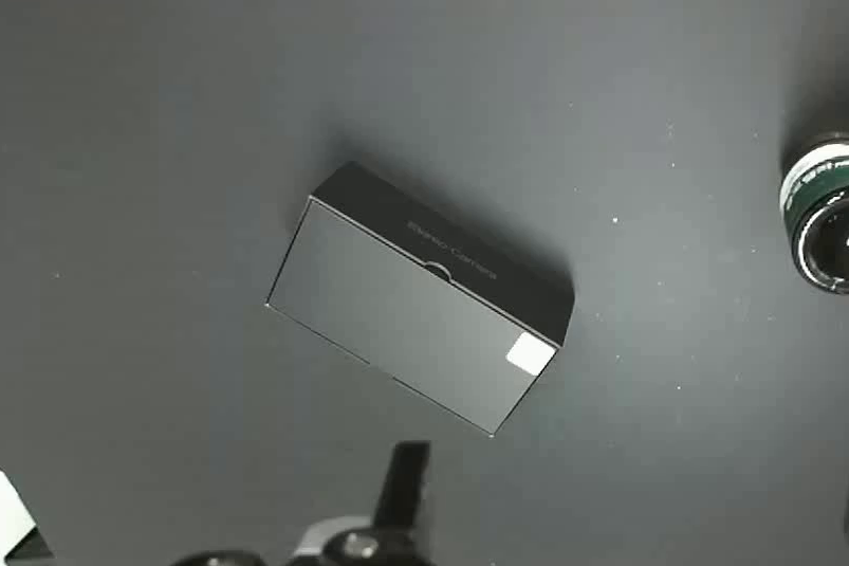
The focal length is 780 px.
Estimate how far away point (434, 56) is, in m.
0.526
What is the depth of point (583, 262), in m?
0.588
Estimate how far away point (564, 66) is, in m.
0.513
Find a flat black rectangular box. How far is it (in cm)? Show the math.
Position in the image: (412, 307)
Edge pixels: (300, 219), (548, 364)
Size in pixels = √((548 − 300)² + (364 − 219)²) = 287 px
True size ≈ 19.9 cm
Depth = focal length × true size ÷ size in pixels = 780 × 19.9 ÷ 287 = 54.1 cm
